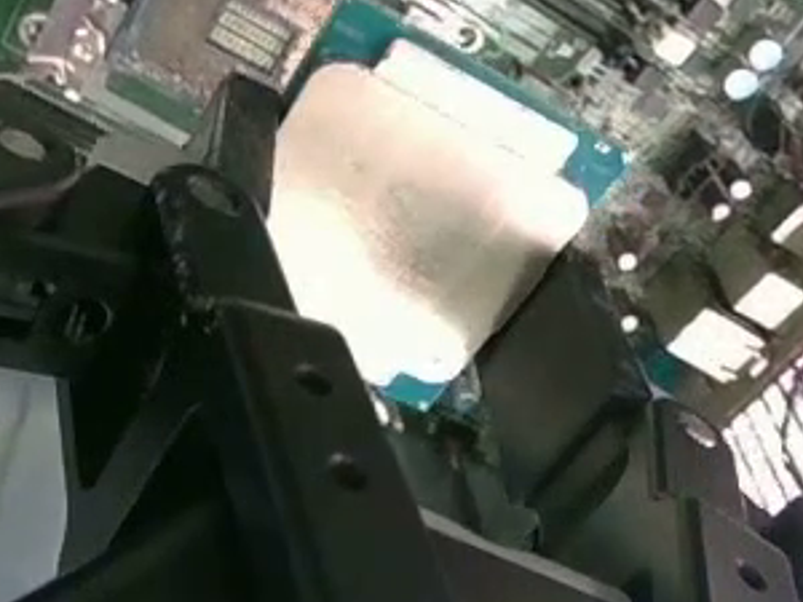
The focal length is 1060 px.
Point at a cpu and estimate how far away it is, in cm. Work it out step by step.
Pixel: (410, 228)
Edges: (279, 124), (529, 291)
Span in the image = √((529 - 279)² + (291 - 124)²) = 301 px
Real span ≈ 4.3 cm
Depth = focal length × real span / span in the image = 1060 × 4.3 / 301 = 15.1 cm
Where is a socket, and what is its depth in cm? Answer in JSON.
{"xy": [231, 25], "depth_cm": 26.8}
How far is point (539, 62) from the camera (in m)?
0.277
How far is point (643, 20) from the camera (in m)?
0.257
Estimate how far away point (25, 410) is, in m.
0.264
